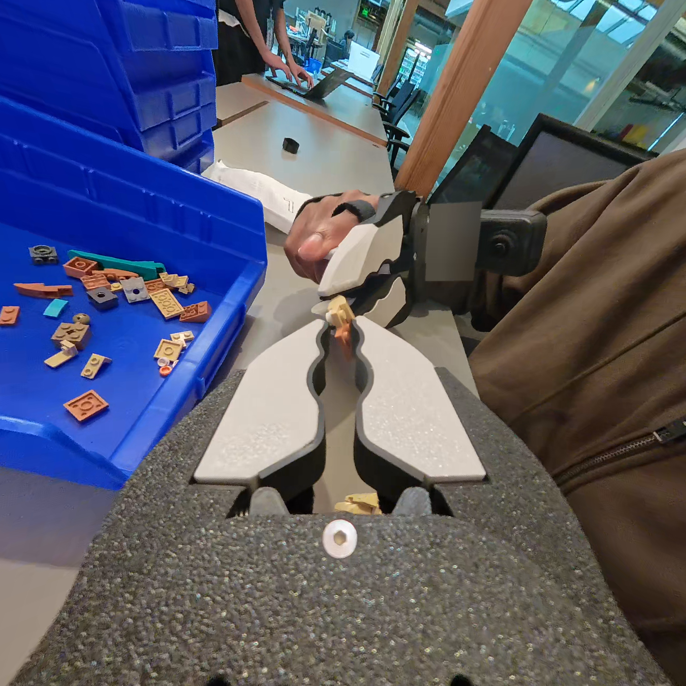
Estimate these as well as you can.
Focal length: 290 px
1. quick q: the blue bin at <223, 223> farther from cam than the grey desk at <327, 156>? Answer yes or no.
no
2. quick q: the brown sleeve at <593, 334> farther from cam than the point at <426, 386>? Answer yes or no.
yes
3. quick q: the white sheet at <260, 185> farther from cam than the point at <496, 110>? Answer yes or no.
no
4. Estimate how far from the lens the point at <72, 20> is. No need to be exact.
It's roughly 19 centimetres from the lens.
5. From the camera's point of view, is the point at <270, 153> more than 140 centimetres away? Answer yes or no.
no
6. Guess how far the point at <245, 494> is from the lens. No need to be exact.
6 centimetres.
